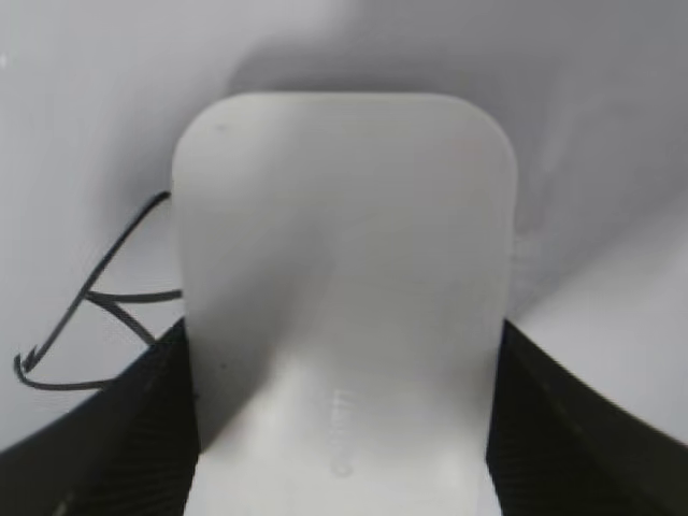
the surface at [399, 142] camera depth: 3.7 inches
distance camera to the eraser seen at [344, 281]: 3.9 inches
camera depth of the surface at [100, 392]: 3.3 inches
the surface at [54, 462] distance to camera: 2.6 inches
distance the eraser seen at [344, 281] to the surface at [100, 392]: 1.8 inches
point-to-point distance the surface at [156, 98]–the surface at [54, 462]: 3.4 inches
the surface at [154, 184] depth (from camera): 5.2 inches
